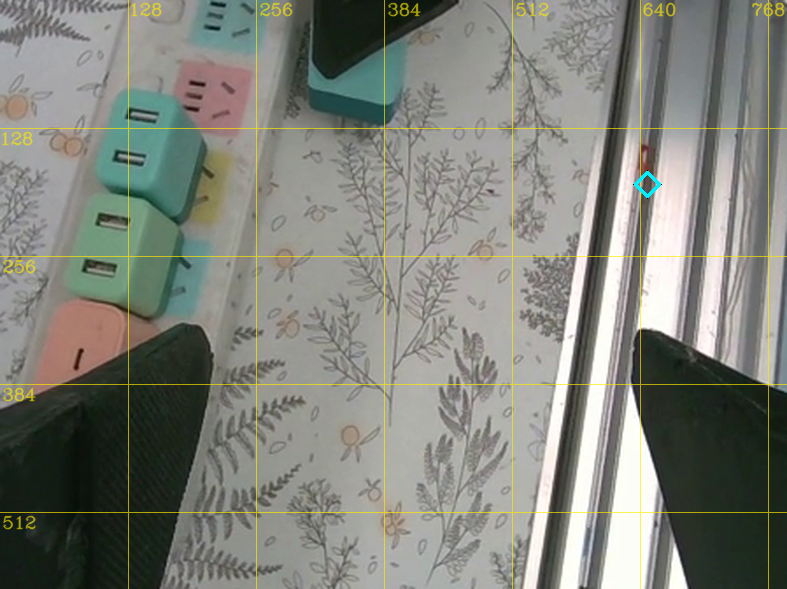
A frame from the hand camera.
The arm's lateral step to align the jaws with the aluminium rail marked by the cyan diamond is 11.6 centimetres right.
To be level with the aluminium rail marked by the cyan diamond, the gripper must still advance 17.1 centimetres.
